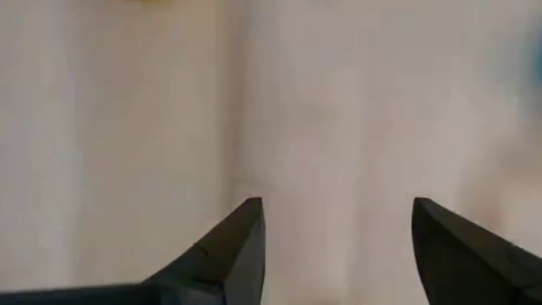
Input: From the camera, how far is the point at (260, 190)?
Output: Somewhere near 32.3 centimetres.
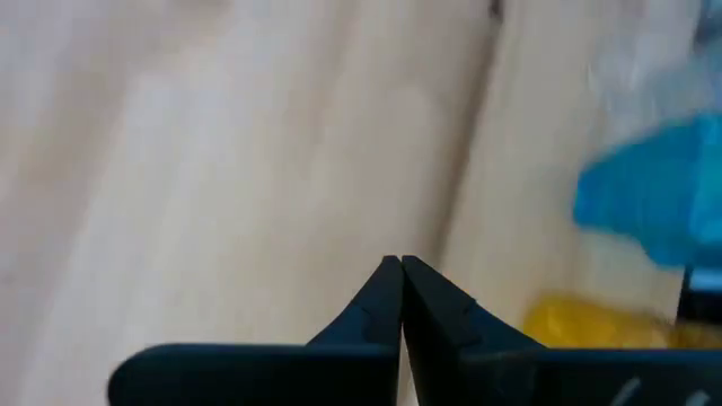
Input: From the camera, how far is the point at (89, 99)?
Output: Somewhere near 25.5 centimetres.
